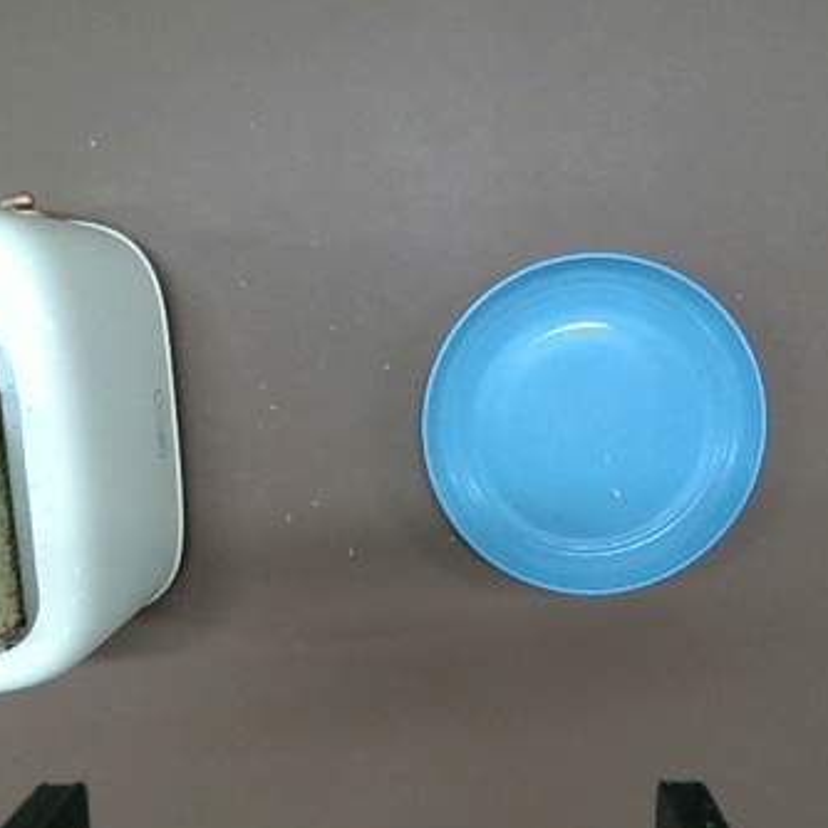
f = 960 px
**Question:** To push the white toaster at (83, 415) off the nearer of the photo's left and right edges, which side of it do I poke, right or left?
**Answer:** Right

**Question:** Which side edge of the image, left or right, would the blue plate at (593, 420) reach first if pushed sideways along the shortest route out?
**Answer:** Right

